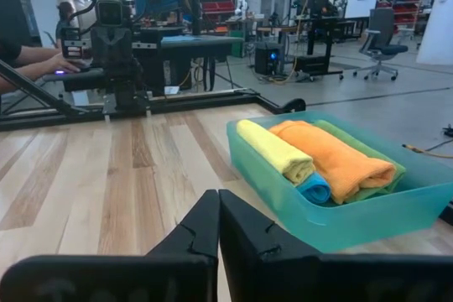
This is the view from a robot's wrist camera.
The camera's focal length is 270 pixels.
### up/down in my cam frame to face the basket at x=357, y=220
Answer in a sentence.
Going by the hand-eye camera, the hand must shift toward the basket at x=357, y=220 down.

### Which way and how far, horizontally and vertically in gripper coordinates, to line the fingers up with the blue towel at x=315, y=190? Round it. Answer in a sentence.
The alignment correction needed for the blue towel at x=315, y=190 in gripper coordinates is 15 cm right and 11 cm down.

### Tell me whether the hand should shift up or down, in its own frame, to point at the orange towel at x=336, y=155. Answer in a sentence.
To aim directly at the orange towel at x=336, y=155, the end effector must shift, in its own frame, down.

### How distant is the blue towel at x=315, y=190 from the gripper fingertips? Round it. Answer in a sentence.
Measured at the fingertips, my distance to the blue towel at x=315, y=190 is 28 cm.

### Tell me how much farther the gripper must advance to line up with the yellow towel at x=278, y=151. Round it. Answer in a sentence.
Looking down the gripper's axis, the fingertips are behind the yellow towel at x=278, y=151 by 24 cm.

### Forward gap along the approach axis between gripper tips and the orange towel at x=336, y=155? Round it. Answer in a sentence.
Moving straight along its axis, the tool tip reaches the level of the orange towel at x=336, y=155 after 25 cm.

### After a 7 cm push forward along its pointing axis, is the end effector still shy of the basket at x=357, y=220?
Yes.

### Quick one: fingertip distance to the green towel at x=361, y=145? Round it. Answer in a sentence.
The Euclidean distance from the gripper fingertips to the green towel at x=361, y=145 is 37 cm.

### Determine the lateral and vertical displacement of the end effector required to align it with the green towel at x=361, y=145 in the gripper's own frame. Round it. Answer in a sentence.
The in-plane displacement from the gripper axis to the green towel at x=361, y=145 amounts to 24 cm right and 7 cm down.

